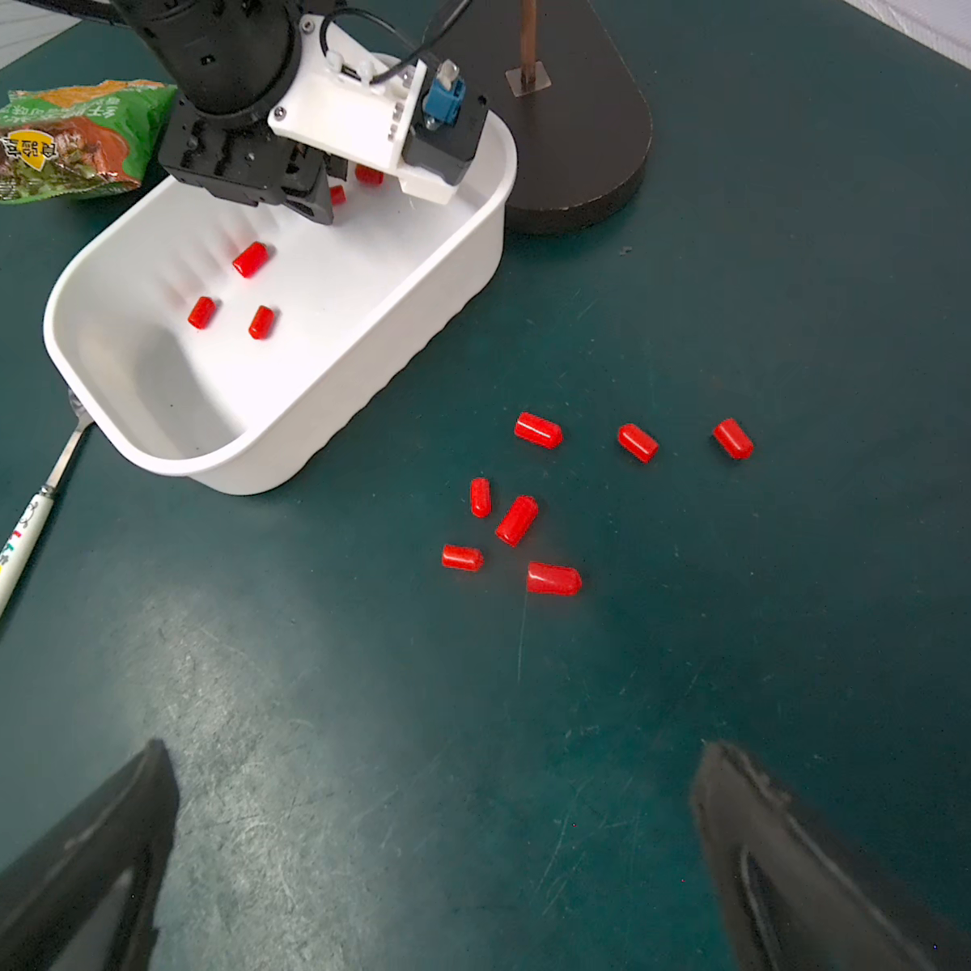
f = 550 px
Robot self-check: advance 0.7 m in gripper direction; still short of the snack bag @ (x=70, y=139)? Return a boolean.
False
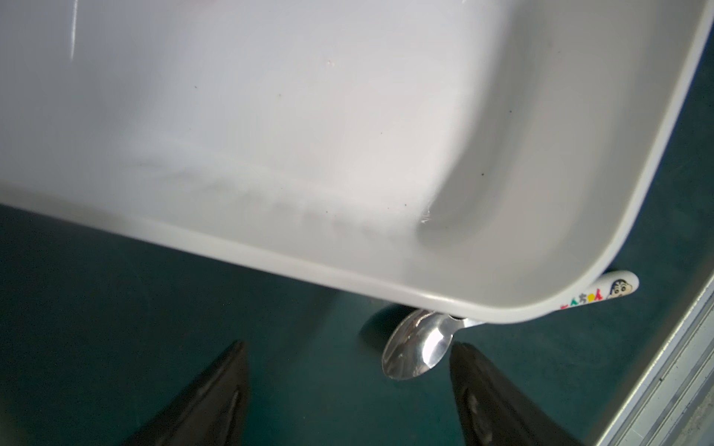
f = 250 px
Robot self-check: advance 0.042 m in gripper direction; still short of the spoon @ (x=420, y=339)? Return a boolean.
False
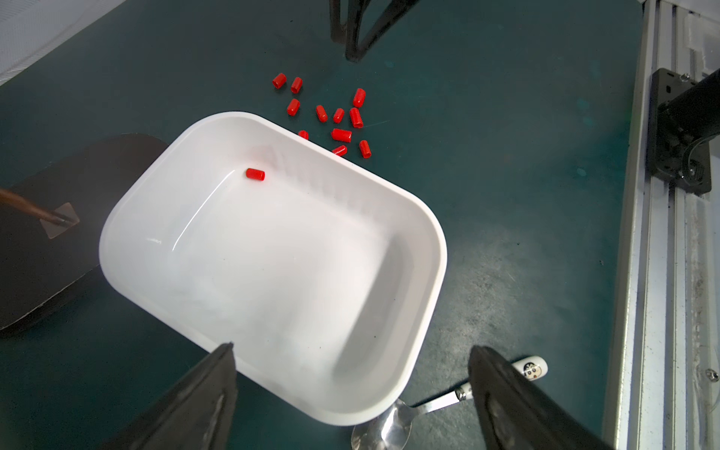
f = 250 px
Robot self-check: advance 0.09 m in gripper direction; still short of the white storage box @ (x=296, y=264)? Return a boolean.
True
